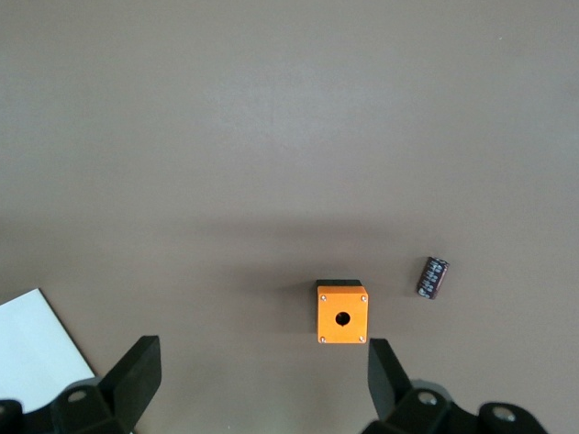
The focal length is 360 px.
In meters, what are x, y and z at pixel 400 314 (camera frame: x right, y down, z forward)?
(0.184, 0.161, 0.585)

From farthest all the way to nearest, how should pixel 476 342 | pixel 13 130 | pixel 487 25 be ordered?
pixel 476 342 > pixel 13 130 > pixel 487 25

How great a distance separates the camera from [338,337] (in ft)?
1.724

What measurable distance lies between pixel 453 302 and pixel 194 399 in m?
0.473

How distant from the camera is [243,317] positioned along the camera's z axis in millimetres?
590

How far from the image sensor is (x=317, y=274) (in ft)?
1.888

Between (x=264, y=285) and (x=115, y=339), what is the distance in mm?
275

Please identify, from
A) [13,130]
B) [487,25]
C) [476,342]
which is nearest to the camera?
[487,25]

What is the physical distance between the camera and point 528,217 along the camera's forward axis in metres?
0.554

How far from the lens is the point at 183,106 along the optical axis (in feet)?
1.751

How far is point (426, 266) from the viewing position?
22.32 inches

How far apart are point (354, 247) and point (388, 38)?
1.032 ft

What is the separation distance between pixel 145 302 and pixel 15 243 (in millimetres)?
230

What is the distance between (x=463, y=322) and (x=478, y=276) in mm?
82

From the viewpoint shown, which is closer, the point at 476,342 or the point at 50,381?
the point at 50,381

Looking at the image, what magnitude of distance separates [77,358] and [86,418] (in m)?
0.611

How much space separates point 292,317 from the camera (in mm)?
588

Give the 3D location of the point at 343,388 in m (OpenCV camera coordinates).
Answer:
(0.094, 0.297, 0.609)

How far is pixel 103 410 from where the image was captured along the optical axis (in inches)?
3.95

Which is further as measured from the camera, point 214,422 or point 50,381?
point 214,422

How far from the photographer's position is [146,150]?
0.546 metres

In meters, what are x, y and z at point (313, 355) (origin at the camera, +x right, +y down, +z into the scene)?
(0.040, 0.235, 0.600)
